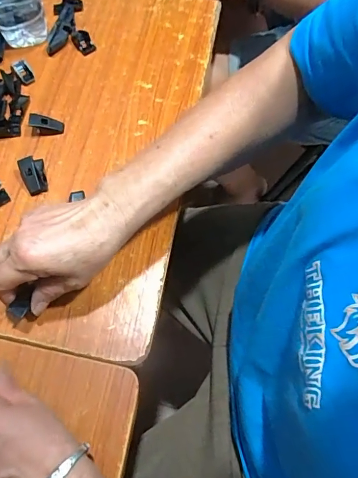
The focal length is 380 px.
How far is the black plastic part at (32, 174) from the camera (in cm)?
42.8
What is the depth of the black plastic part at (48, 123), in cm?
45.5
